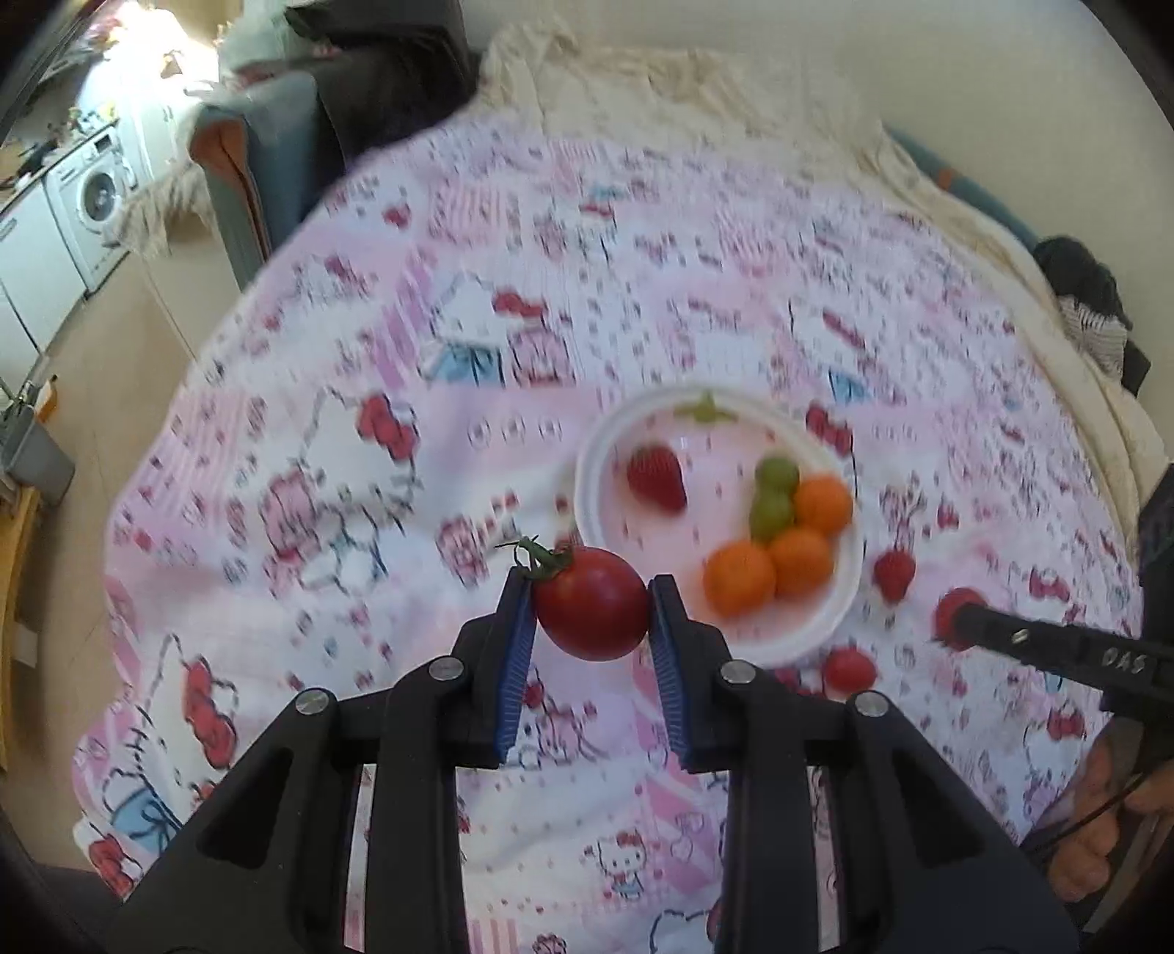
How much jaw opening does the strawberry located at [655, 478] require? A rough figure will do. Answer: 0.03 m.
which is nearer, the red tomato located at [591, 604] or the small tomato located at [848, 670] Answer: The red tomato.
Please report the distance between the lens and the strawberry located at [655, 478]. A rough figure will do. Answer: 0.27 m.
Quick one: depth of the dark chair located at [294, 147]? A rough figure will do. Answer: 0.30 m.
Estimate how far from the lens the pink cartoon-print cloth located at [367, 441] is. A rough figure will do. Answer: 0.24 m.
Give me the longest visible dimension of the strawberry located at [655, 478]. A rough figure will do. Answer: 0.05 m.
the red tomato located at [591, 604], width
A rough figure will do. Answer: 0.03 m.
